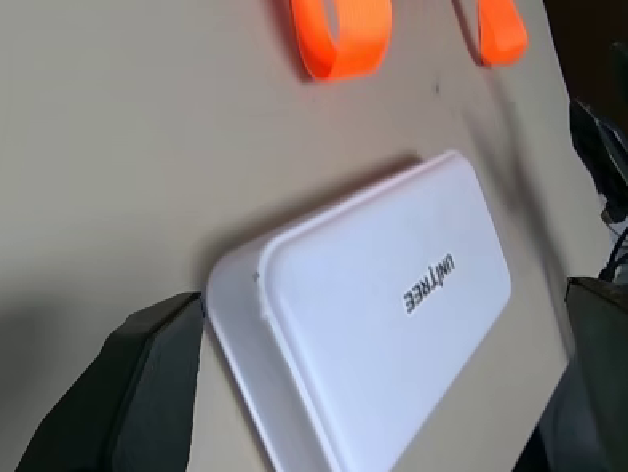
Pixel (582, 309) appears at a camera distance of 0.113 metres.
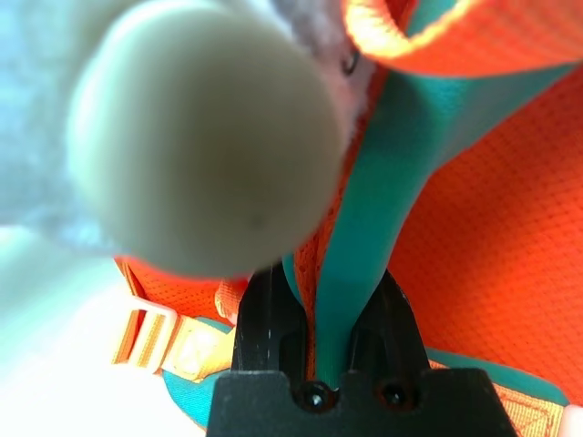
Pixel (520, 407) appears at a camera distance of 0.110 metres.
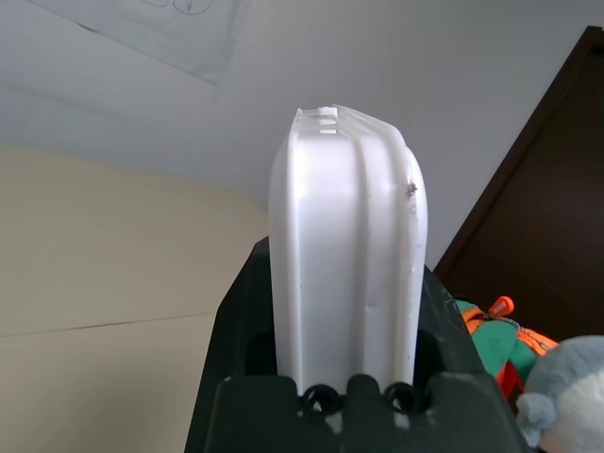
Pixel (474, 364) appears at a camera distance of 0.073 metres.
